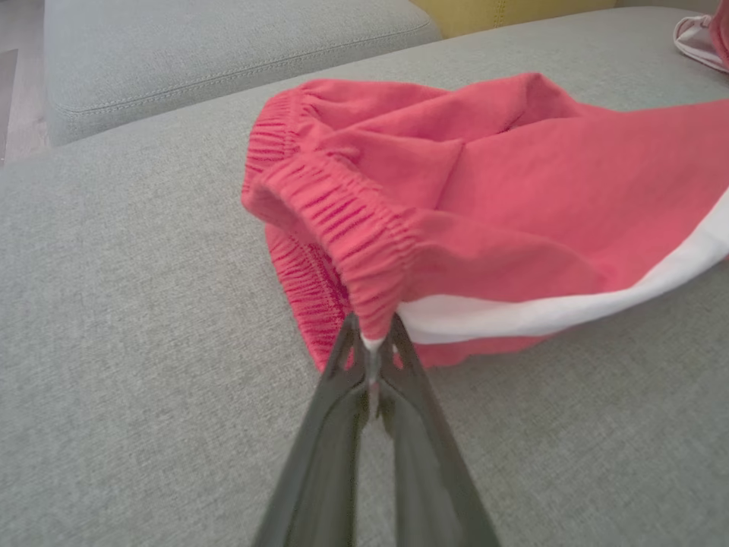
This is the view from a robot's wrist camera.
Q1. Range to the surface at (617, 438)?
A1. approximately 125 mm

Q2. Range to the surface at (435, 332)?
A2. approximately 110 mm

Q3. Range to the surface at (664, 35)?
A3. approximately 367 mm

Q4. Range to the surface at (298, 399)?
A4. approximately 133 mm

